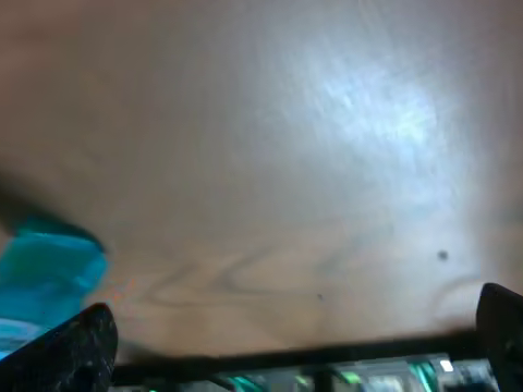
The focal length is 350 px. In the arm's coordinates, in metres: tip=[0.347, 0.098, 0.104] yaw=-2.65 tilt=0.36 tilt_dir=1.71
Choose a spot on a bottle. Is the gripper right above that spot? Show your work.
Bottle: pixel (33, 283)
Where the gripper would land: (317, 106)
Error right in the image ≈ -0.192 m
Error up in the image ≈ -0.132 m
Image right, in the arm's axes = (cos(yaw), sin(yaw)) = (cos(-2.65), sin(-2.65)) = (-0.882, -0.472)
Image up, in the arm's axes = (-sin(yaw), cos(yaw)) = (0.472, -0.882)
Move = error right * image right + error up * image up = -0.192 * (-0.882, -0.472) + (-0.132) * (0.472, -0.882) = (0.107, 0.207) m
Target = tip + move = (0.347, 0.098) + (0.107, 0.207) = (0.454, 0.305) m
Length of the move = sqrt(0.107^2 + 0.207^2) = 0.233 m
Lined up (within 0.02 m)? 0.233 >= 0.02, so no
